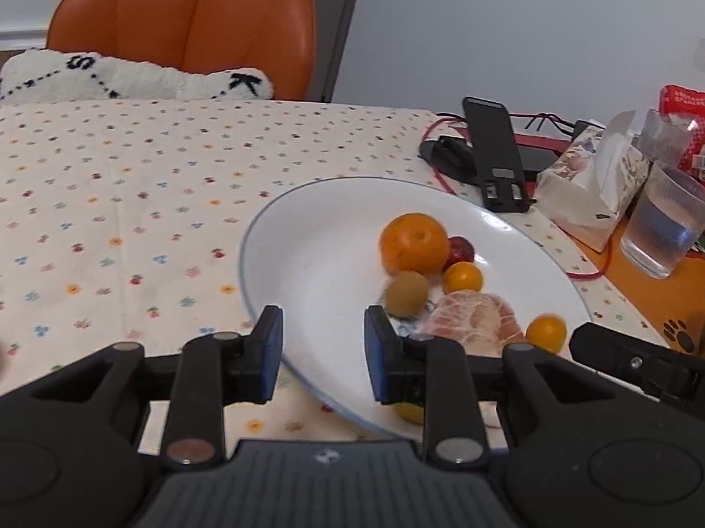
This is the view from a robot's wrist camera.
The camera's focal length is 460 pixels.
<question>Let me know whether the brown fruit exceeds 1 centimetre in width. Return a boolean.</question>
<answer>True</answer>
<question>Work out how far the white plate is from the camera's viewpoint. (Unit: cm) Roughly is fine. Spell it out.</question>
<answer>Twenty-six centimetres.</answer>
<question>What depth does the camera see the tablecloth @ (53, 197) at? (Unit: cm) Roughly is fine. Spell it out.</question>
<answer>Twenty-eight centimetres.</answer>
